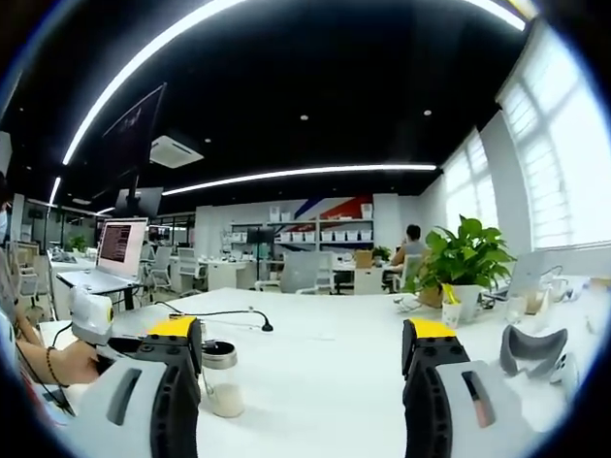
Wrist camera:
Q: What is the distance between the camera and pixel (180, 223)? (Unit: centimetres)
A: Maybe 490.4 centimetres.
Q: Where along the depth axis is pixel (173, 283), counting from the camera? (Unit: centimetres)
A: 345.8 centimetres, roughly.
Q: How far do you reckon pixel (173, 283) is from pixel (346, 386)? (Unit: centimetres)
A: Around 429.6 centimetres.
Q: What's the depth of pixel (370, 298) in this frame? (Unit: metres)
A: Depth: 1.041 metres.
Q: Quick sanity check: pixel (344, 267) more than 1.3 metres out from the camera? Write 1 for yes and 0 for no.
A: 1
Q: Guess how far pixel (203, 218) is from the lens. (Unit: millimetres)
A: Somewhere near 5176 millimetres.
